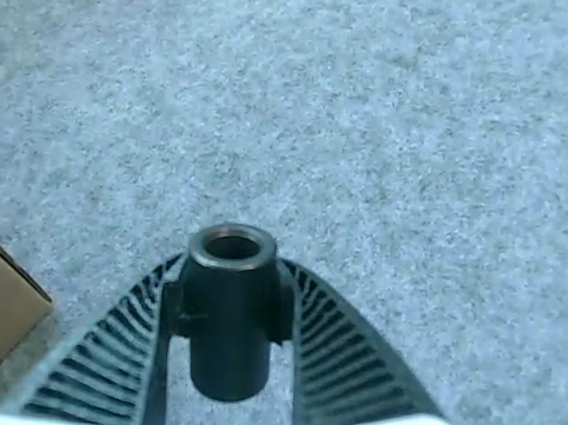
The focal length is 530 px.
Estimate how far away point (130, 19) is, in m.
0.299
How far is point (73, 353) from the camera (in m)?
0.090
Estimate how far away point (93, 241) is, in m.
0.215
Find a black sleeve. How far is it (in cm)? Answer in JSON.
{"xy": [226, 307], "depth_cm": 11.3}
